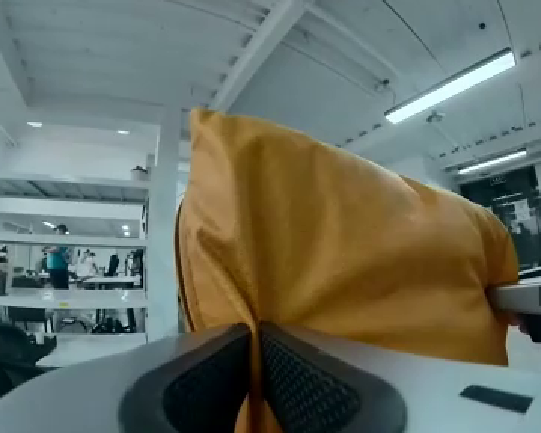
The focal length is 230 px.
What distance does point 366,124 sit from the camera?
9.165ft

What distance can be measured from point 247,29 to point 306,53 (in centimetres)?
53.5

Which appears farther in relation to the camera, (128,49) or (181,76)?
(181,76)

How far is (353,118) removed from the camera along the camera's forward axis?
2658 mm

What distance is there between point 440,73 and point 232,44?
79.38 inches

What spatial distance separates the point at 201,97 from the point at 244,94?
18.00 inches

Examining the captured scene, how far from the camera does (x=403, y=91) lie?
2.079 meters

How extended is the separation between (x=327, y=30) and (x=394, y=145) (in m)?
2.439

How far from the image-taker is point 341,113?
256.9 centimetres

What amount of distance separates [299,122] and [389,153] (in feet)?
6.066

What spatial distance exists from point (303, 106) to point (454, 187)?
4.249 metres

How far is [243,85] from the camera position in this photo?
177.9 cm

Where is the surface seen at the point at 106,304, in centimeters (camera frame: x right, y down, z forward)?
(-110.2, 60.5, 127.2)

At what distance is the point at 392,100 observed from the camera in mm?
2269

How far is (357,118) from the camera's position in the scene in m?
2.665

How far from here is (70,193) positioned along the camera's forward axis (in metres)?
1.572

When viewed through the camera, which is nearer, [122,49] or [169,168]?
[122,49]

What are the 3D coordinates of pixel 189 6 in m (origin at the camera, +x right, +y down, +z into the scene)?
(-0.524, -1.417, 1.140)

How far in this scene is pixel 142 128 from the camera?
212.6cm

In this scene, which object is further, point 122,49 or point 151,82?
point 151,82

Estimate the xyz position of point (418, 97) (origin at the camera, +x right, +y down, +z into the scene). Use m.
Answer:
(1.247, -0.981, 1.605)
